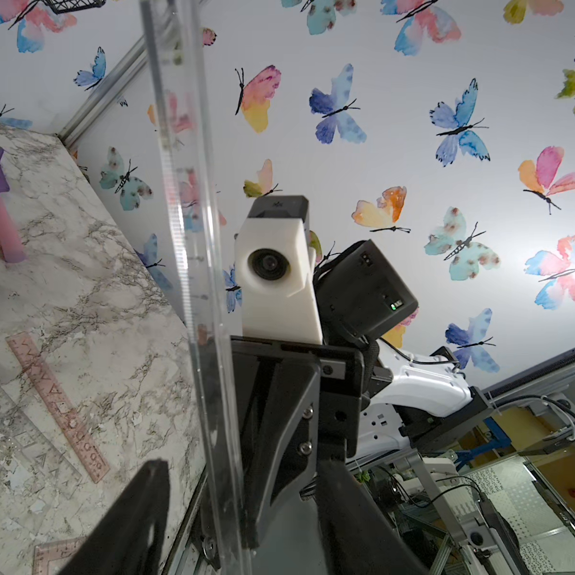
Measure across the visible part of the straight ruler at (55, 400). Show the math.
Real span ≈ 21.0 cm
Opposite edges: (15, 335), (103, 476)
Span in pixels = √((103 − 15)² + (476 − 335)²) = 166 px
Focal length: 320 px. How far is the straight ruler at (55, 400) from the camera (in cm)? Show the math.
Distance from the camera = focal length × real span ÷ span in pixels = 320 × 21.0 ÷ 166 = 40.5 cm
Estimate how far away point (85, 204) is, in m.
0.703
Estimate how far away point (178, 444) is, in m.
0.577
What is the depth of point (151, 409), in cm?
56.4
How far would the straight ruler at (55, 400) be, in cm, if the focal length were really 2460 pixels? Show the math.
Distance from the camera = focal length × real span ÷ span in pixels = 2460 × 21.0 ÷ 166 = 311.2 cm
